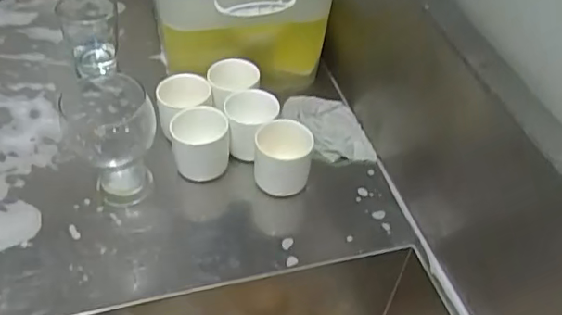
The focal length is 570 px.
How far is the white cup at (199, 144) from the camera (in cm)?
65.8
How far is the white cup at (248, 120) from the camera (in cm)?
67.9
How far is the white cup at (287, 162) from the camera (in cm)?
64.3
